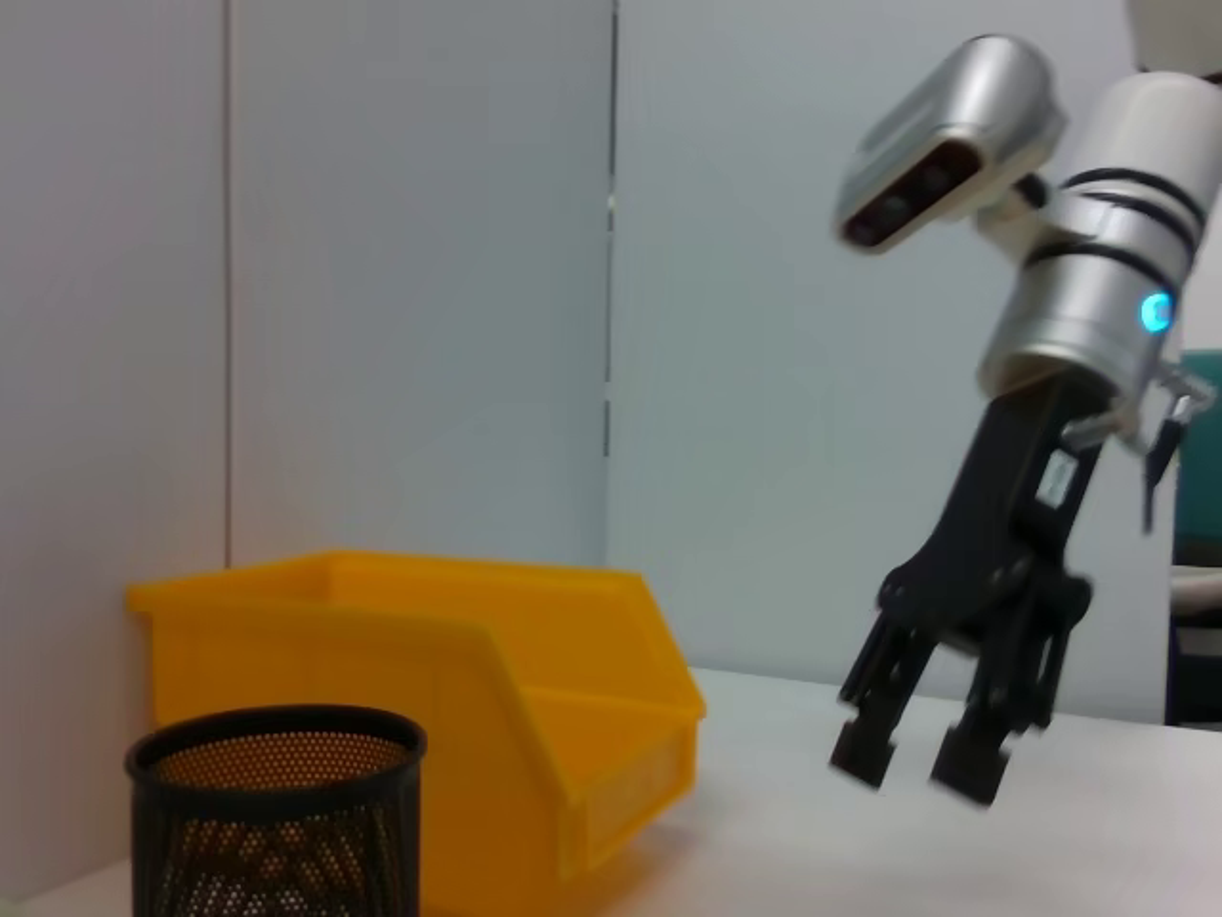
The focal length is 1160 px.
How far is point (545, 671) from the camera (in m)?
0.562
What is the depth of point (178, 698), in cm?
50.1
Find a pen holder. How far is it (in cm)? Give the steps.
Pixel: (277, 812)
Endpoints: (132, 810), (419, 810)
Apparent span = 419 - 132 = 287 px
Real span ≈ 7.4 cm
Depth = focal length × real span / apparent span = 1160 × 7.4 / 287 = 29.9 cm
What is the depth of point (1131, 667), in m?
0.763
